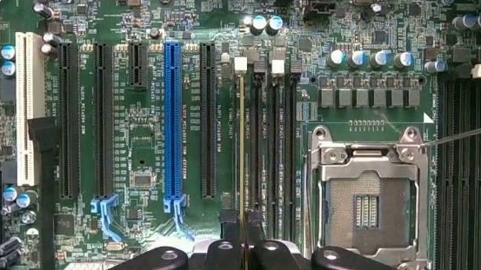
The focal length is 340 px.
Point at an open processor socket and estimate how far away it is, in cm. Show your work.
Pixel: (368, 202)
Edges: (318, 201), (428, 200)
Apparent span = √((428 − 318)² + (201 − 200)²) = 110 px
True span ≈ 6.8 cm
Depth = focal length × true span / apparent span = 340 × 6.8 / 110 = 21.0 cm
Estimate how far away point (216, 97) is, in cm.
20.4
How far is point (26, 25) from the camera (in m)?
0.203
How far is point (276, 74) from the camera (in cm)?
18.8
